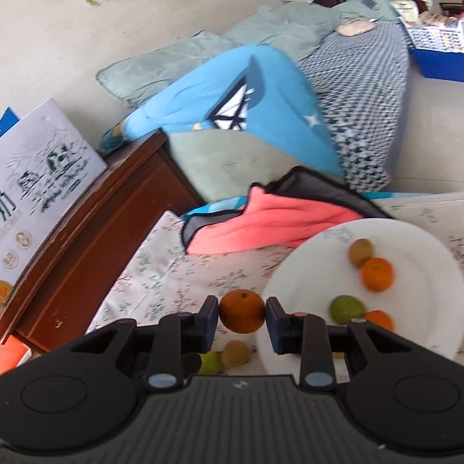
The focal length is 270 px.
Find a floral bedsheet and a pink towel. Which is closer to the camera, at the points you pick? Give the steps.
Floral bedsheet: pixel (173, 289), depth ~ 39.5 cm
Pink towel: pixel (272, 220), depth ~ 34.6 cm
Compare the depths: 34.6 < 39.5
Answer: pink towel
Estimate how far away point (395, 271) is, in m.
0.225
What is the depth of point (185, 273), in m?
0.408
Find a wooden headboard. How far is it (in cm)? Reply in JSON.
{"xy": [52, 305], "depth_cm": 35.5}
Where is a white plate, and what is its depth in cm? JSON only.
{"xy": [425, 302], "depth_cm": 18.8}
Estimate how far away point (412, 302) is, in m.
0.197
